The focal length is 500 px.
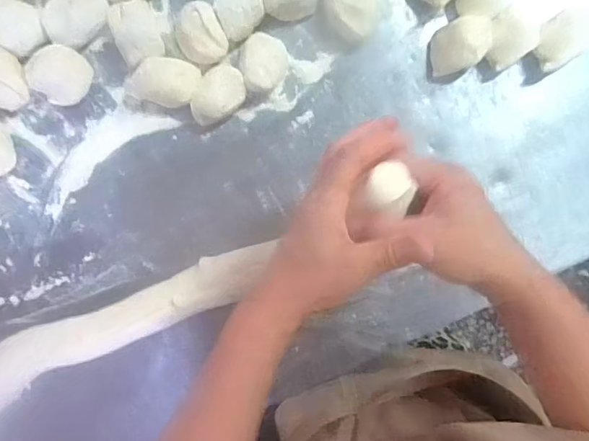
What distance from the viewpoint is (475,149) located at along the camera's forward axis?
508mm

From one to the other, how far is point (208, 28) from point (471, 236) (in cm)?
30.0

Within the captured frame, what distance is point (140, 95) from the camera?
0.472 metres

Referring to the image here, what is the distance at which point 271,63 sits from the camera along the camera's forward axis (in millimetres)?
462

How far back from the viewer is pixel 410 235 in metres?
0.292

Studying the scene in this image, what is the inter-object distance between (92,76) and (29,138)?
8.7cm

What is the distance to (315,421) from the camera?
1.366 feet

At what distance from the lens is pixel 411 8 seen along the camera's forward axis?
49.2cm

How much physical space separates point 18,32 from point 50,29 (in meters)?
0.039

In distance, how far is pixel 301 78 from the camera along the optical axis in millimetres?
494

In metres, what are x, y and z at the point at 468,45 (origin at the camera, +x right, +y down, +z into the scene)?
(0.159, -0.160, 0.460)

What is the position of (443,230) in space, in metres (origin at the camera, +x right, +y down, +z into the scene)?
(0.092, 0.006, 0.310)

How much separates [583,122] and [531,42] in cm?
10.1

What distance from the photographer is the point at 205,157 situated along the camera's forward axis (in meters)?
0.495

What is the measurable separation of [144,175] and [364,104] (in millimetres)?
228

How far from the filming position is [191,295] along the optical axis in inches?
18.27

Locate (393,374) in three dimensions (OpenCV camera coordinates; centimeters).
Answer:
(9.7, 15.2, 49.8)

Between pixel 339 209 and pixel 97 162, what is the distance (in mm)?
285

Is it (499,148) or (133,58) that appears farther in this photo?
(499,148)
